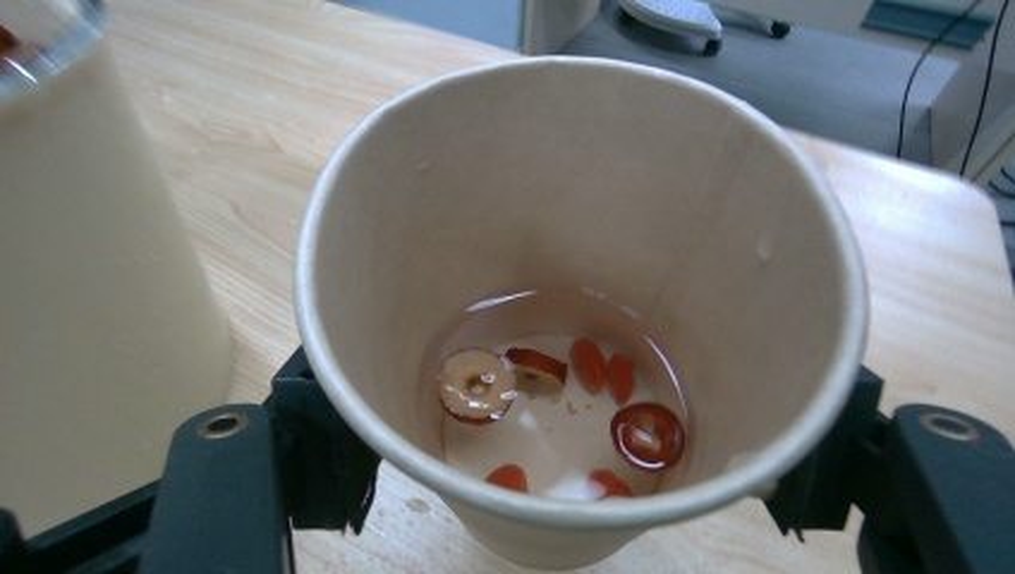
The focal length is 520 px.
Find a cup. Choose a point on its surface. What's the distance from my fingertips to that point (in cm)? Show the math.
Where the fingertips would meet: pixel (547, 317), depth ≈ 11.2 cm
Cup: pixel (582, 185), depth ≈ 11.8 cm
Ahead = object depth - fingertip depth = 11.8 - 11.2 = 0.6 cm
Right of the fingertips ≈ 0.9 cm
Down from the fingertips ≈ -2.9 cm
Distance = sqrt(ahead^2 + right^2 + down^2) = sqrt(0.6^2 + 0.9^2 + (-2.9)^2) = 3.1 cm
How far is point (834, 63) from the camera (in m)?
1.750
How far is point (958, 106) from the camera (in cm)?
136.8
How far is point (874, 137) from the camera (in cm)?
146.3
